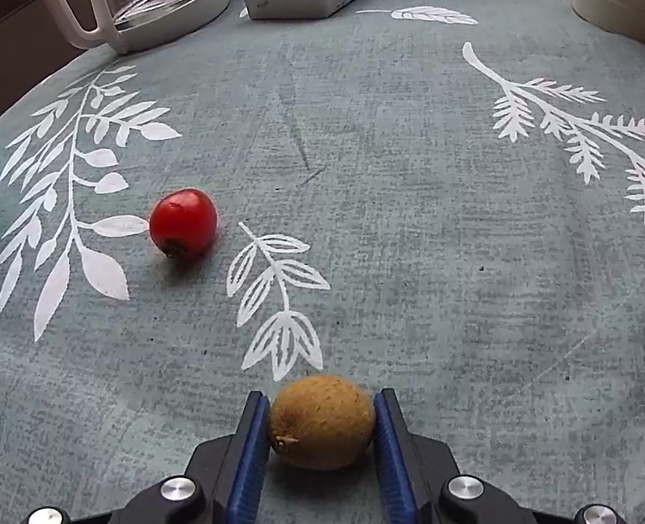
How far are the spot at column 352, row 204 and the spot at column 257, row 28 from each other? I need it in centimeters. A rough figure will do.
around 26 cm
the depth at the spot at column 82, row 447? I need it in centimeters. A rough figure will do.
around 13 cm
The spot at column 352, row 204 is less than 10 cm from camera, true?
no
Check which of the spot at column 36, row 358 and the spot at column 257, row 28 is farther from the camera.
the spot at column 257, row 28
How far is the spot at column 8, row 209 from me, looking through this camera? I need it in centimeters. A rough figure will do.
around 27 cm
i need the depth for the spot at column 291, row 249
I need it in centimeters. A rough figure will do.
around 18 cm
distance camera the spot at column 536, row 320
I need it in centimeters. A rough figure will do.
around 13 cm
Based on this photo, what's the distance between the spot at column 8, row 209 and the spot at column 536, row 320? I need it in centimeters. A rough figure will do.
around 33 cm
